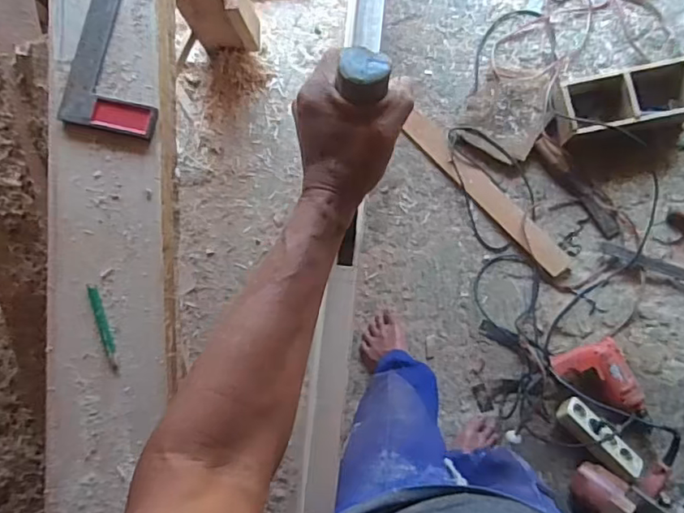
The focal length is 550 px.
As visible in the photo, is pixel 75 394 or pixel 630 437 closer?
pixel 75 394

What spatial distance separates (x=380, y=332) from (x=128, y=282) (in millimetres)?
728

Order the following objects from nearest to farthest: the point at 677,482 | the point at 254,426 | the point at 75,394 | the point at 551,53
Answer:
1. the point at 254,426
2. the point at 75,394
3. the point at 677,482
4. the point at 551,53

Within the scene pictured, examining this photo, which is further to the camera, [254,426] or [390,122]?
[390,122]

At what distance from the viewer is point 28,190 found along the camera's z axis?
93.0 centimetres

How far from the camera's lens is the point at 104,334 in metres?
0.674

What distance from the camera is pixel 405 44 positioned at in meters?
1.403

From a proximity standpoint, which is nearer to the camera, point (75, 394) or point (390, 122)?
point (390, 122)

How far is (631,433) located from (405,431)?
30.99 inches

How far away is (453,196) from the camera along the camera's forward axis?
1339 millimetres

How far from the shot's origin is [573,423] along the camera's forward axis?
1213 millimetres

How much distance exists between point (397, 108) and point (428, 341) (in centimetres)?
97.3

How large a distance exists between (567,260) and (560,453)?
43.6cm

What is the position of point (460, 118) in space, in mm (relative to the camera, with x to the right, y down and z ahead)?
(291, -337, 1361)

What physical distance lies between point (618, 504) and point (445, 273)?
58.5cm

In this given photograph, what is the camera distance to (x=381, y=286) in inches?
52.62

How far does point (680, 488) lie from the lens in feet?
3.958

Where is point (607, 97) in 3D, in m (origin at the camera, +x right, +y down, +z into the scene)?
(0.626, -0.374, 1.309)

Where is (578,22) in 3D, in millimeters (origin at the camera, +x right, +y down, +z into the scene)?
(579, -572, 1356)

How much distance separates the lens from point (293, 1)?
1.433m

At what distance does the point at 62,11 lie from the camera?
0.720m

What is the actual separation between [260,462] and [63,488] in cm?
43.6

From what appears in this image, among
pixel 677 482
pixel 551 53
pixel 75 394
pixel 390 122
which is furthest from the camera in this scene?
pixel 551 53
